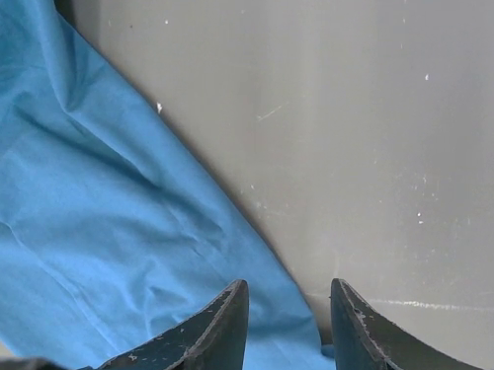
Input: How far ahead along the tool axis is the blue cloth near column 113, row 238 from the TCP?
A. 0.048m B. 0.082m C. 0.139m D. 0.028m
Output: B
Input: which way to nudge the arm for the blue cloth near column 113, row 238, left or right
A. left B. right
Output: A
